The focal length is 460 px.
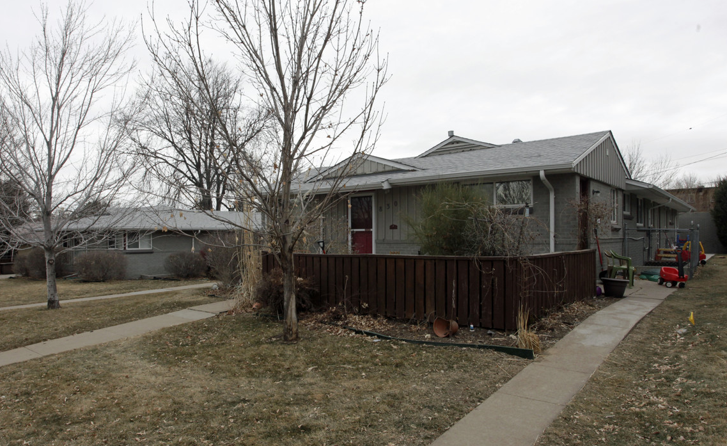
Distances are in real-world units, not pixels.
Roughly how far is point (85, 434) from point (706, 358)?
629 centimetres

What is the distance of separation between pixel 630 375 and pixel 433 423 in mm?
2519

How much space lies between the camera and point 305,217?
6434 mm

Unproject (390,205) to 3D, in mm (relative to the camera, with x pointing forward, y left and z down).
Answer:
(12564, -753, -475)

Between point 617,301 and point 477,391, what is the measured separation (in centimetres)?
594

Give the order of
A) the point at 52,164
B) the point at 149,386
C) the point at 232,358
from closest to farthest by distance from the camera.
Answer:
the point at 149,386
the point at 232,358
the point at 52,164

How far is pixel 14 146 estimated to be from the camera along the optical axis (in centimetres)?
947

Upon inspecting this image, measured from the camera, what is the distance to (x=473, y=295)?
21.7 feet

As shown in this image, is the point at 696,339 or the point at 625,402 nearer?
the point at 625,402

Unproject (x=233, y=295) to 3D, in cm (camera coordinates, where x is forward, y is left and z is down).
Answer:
(970, 279, 154)

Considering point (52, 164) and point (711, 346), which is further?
point (52, 164)

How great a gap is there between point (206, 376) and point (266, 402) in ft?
3.93

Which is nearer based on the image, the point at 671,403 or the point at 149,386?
the point at 671,403

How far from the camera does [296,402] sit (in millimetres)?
4246

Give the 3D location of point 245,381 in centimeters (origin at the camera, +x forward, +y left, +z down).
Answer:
(488, 127, 170)

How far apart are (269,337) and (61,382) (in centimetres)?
260

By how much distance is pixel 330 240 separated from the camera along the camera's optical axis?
41.6 ft

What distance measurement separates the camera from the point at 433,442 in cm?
345

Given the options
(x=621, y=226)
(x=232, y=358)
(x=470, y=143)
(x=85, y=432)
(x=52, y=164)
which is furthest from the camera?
(x=470, y=143)

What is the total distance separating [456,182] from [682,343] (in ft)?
20.3

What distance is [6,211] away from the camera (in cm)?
1065

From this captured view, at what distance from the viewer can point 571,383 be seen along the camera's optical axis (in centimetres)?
465

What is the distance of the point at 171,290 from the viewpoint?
45.2 feet
